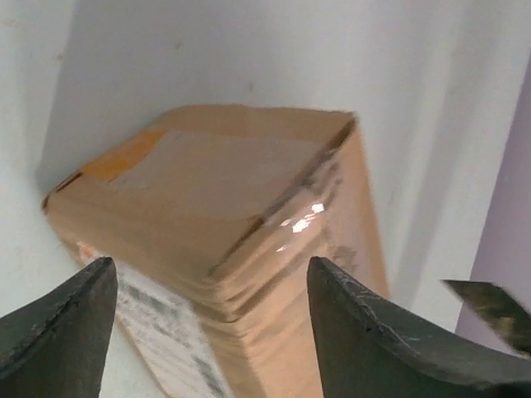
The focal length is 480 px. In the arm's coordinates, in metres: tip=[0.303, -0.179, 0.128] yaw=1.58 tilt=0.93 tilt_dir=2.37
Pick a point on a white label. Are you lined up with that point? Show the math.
White label: pixel (154, 312)
Spot straight below the gripper: (188, 257)
Offset right in the image ~ 0.012 m (as if seen from straight overhead; perspective puts the point's pixel left of the landing spot)
Offset up in the image ~ -0.038 m
Image right, in the arm's axes = (cos(yaw), sin(yaw)) = (cos(1.58), sin(1.58)) = (-0.009, 1.000)
Image up, in the arm's axes = (-sin(yaw), cos(yaw)) = (-1.000, -0.009)
Move = offset right * image right + offset up * image up = 0.012 * (-0.009, 1.000) + (-0.038) * (-1.000, -0.009) = (0.038, 0.012) m
New position = tip + move = (0.303, -0.179) + (0.038, 0.012) = (0.341, -0.167) m
Distance to move = sqrt(0.038**2 + 0.012**2) = 0.040 m
Lined up (within 0.02 m)? 0.040 >= 0.02, so no
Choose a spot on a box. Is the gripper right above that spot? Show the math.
Box: pixel (227, 197)
Spot straight below the gripper: (188, 257)
Offset right in the image ~ 0.025 m
Offset up in the image ~ 0.015 m
Image right, in the arm's axes = (cos(yaw), sin(yaw)) = (cos(1.58), sin(1.58)) = (-0.009, 1.000)
Image up, in the arm's axes = (-sin(yaw), cos(yaw)) = (-1.000, -0.009)
Move = offset right * image right + offset up * image up = 0.025 * (-0.009, 1.000) + 0.015 * (-1.000, -0.009) = (-0.015, 0.025) m
New position = tip + move = (0.303, -0.179) + (-0.015, 0.025) = (0.288, -0.154) m
Distance to move = sqrt((-0.015)**2 + 0.025**2) = 0.029 m
Lined up (within 0.02 m)? 0.029 >= 0.02, so no
